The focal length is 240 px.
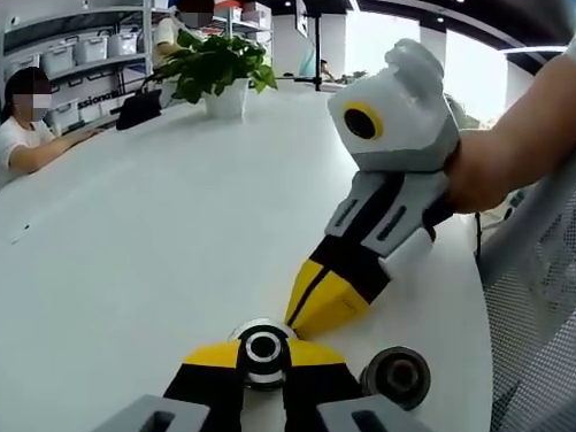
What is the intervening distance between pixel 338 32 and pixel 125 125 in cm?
509.9

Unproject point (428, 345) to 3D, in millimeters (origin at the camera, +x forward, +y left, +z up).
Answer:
(134, -101, -89)

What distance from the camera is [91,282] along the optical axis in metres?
0.16

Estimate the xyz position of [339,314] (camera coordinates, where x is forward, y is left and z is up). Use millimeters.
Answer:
(126, -29, -54)

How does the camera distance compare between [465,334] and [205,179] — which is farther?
[205,179]

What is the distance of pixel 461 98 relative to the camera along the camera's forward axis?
11.882 ft

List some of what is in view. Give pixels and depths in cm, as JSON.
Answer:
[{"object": "metal wheel", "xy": [263, 346], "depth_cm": 12.0}]

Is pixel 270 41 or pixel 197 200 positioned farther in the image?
pixel 270 41

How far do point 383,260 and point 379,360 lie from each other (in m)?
0.06

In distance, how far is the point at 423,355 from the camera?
128 millimetres

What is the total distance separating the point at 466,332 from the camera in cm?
13.8

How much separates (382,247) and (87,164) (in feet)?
2.09

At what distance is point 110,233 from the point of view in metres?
0.22

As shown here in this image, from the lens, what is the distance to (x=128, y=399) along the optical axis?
9.2cm

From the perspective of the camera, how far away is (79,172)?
15.65 inches

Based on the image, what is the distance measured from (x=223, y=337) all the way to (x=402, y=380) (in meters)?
0.11

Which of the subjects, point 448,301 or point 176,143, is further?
point 176,143

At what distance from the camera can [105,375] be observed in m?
0.10
